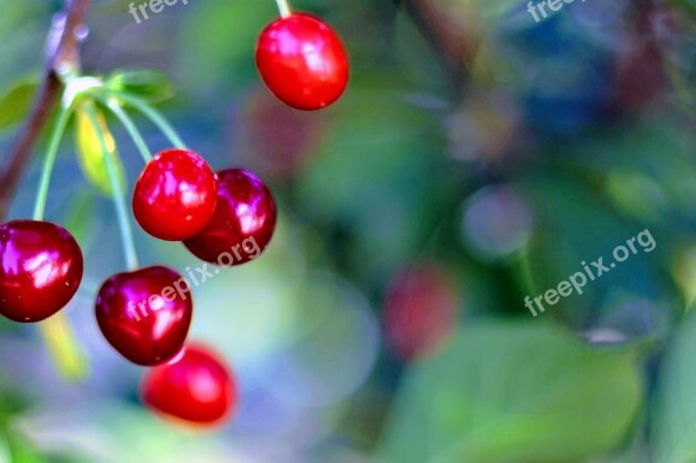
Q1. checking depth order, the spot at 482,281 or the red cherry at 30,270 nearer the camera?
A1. The red cherry at 30,270 is closest.

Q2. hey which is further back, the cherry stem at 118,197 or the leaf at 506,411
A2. It would be the leaf.

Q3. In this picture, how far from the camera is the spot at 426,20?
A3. 41.2 cm from the camera.

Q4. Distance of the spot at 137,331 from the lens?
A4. Close to 26.3 cm.

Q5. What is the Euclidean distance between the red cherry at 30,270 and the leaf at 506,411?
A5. Best guess: 13.3 cm.

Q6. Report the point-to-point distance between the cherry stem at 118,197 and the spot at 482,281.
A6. approx 18.2 cm

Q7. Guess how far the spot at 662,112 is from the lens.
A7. Around 39.3 cm.

